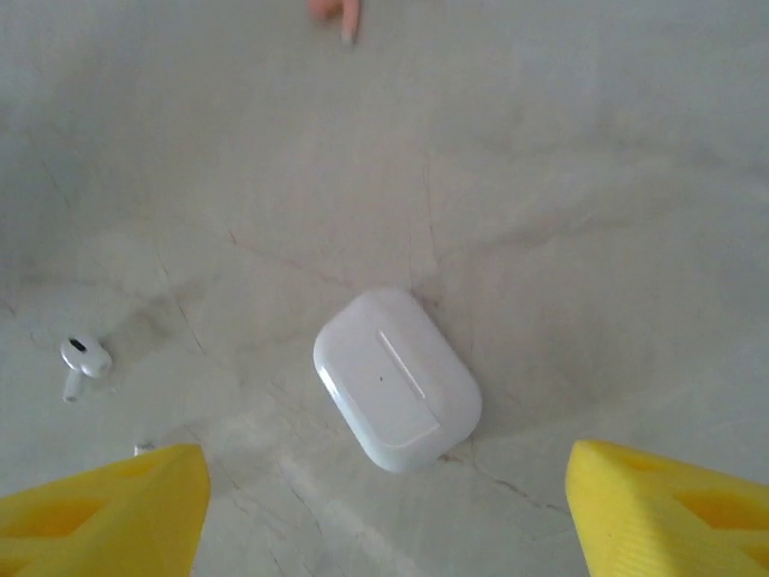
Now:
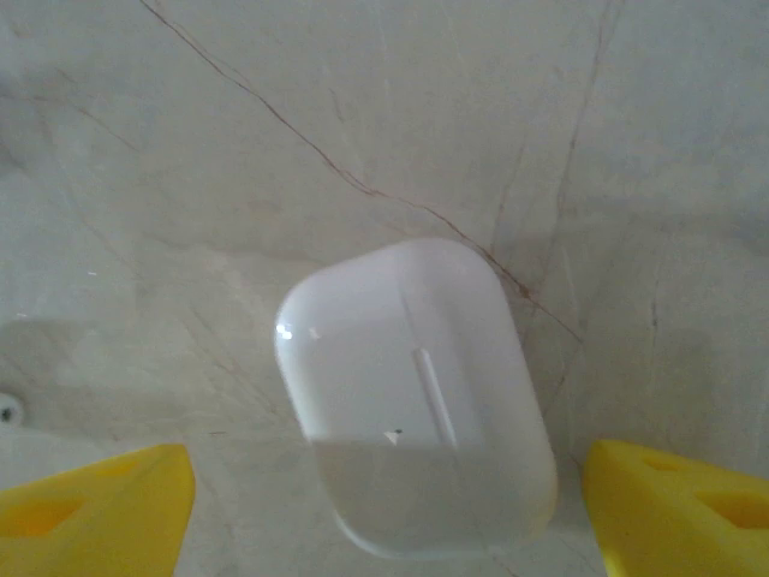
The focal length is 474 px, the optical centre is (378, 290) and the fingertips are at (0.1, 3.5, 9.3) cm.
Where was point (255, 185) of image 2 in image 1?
[291, 302]
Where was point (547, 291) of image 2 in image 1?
[446, 300]
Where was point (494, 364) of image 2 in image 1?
[416, 330]
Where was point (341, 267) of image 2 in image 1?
[337, 315]
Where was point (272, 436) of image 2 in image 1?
[330, 443]
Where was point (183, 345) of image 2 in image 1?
[269, 405]
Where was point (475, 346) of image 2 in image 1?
[404, 324]
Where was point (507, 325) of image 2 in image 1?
[421, 313]
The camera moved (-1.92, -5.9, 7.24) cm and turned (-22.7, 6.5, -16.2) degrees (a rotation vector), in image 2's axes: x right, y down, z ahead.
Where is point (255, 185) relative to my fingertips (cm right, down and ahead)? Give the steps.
Same point in image 1: (291, 302)
Lens distortion: small
With the camera's turn undone = (291, 302) rotated by (22.7, -6.5, 16.2) degrees = (253, 68)
Parallax in y = 68 - 185 = -117 px
Pixels from centre = 68 - 290 = -222 px
Depth = (focal length * move down - pixels from centre * move ahead) / parallax = (474 * (-5.9) - (-222) * 7.24) / (-117) = (-2796.6 - (-1607.28)) / (-117) = -1189.32 / (-117) = 10.2 cm
Right of the camera = (x - centre x) * depth / focal length = (255 - 378) * 10.2 / 474 = -2.6 cm
Down from the camera = (y - centre y) * depth / focal length = (185 - 290) * 10.2 / 474 = -2.3 cm
Offset = (right, down, depth) - fingertips = (-2.6, -2.3, 10.2) - (0.1, 3.5, 9.3) = (-2.7, -5.8, 0.9) cm
Is that point where the fingertips would close? no
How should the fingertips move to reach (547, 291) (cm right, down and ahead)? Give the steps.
Same point in image 1: (446, 300)
Lens distortion: small
With the camera's turn undone = (446, 300) rotated by (22.7, -6.5, 16.2) degrees = (416, 119)
Parallax in y = 119 - 291 = -172 px
Pixels from centre = 119 - 290 = -171 px
Depth = (focal length * move down - pixels from centre * move ahead) / parallax = (474 * (-5.9) - (-171) * 7.24) / (-172) = (-2796.6 - (-1238.04)) / (-172) = -1558.56 / (-172) = 9.1 cm
Right of the camera = (x - centre x) * depth / focal length = (547 - 378) * 9.1 / 474 = 3.2 cm
Down from the camera = (y - centre y) * depth / focal length = (291 - 290) * 9.1 / 474 = 0.0 cm
Offset = (right, down, depth) - fingertips = (3.2, 0.0, 9.1) - (0.1, 3.5, 9.3) = (3.1, -3.5, -0.2) cm
Is that point where the fingertips would close? no
